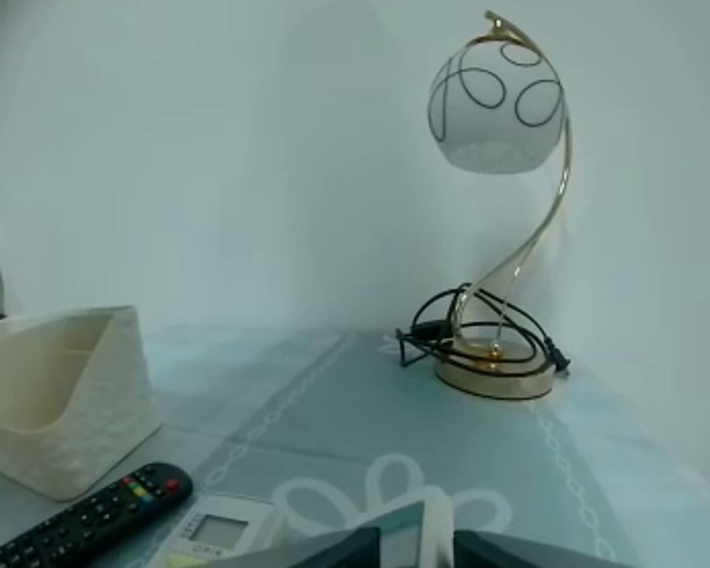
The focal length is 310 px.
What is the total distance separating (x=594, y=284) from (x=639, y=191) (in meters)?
0.17

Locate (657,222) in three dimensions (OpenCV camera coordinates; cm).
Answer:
(47.8, -13.8, 37.7)

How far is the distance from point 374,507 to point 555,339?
449 mm

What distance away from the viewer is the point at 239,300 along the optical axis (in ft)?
2.04

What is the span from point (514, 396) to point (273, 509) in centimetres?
25.1

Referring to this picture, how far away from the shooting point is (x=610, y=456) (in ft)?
0.53

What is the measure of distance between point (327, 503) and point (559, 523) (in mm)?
138

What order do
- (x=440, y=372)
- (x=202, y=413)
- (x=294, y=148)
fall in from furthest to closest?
(x=294, y=148) > (x=440, y=372) > (x=202, y=413)

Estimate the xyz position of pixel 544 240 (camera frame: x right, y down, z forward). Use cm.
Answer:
(29.4, -8.3, 44.6)

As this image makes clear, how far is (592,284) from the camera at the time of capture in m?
0.42

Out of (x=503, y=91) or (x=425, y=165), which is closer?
(x=503, y=91)

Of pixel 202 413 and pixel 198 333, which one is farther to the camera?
pixel 198 333

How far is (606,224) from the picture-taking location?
1.348ft

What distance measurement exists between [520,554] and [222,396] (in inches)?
12.10

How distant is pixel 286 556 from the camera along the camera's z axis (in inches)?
2.69

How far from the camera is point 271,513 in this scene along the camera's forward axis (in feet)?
0.40

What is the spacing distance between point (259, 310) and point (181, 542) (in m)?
0.52

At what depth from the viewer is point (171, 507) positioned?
5.58 inches

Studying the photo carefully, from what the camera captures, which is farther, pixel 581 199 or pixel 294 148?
pixel 294 148

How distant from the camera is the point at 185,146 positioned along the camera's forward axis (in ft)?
2.06

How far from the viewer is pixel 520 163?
0.908ft

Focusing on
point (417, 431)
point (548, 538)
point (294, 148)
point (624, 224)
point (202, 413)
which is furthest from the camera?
point (294, 148)

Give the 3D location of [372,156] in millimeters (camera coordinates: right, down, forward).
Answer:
(24, -210, 520)
